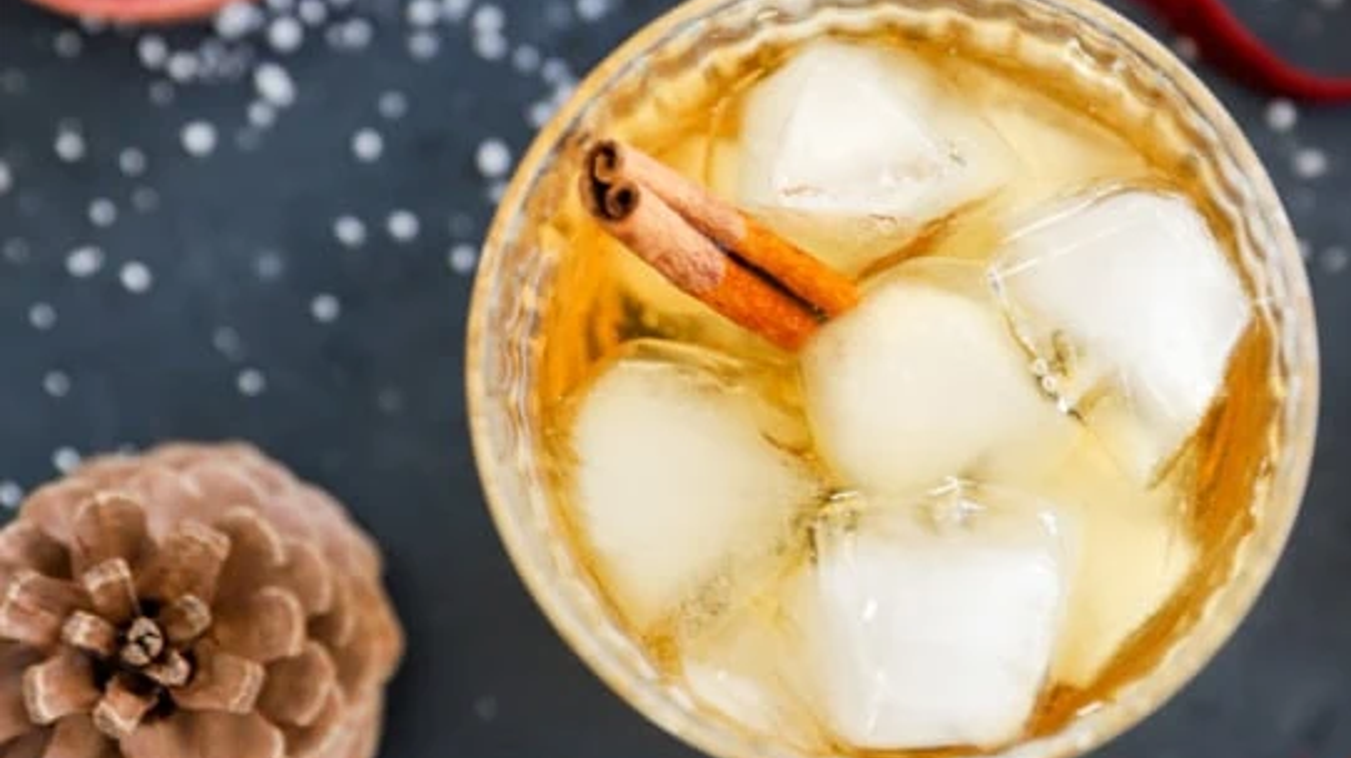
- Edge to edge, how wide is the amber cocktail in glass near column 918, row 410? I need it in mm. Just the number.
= 84
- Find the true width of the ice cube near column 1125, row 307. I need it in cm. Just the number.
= 2.5
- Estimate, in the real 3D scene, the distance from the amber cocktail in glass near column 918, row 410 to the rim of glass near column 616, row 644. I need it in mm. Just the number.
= 38
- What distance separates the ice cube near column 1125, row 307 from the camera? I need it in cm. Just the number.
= 43.7
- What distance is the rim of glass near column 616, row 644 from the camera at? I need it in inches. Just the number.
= 17.2
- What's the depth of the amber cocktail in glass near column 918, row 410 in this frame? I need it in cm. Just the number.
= 43.6
